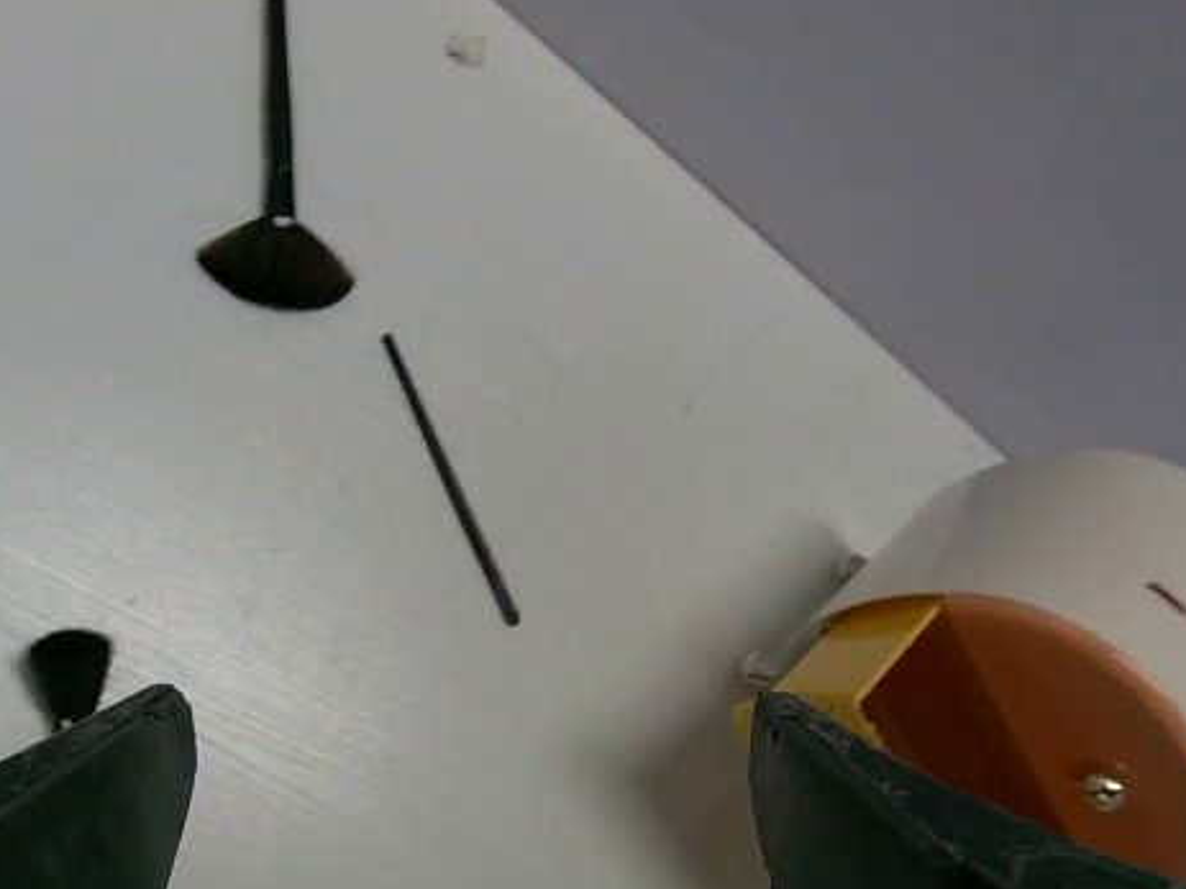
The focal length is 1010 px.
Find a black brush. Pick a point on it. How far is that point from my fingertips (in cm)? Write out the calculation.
Where the fingertips would meet: at (466, 712), depth: about 14.9 cm
Black brush: at (70, 664), depth: about 44.9 cm
Ahead = object depth - fingertip depth = 44.9 - 14.9 = 30.0 cm
Right of the fingertips: about -18.9 cm
Down from the fingertips: about 1.3 cm
Straight-line distance = sqrt(ahead^2 + right^2 + down^2) = sqrt(30.0^2 + (-18.9)^2 + 1.3^2) = 35.5 cm
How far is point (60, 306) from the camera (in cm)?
47.5
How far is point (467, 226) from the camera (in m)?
0.606
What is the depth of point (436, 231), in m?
0.594
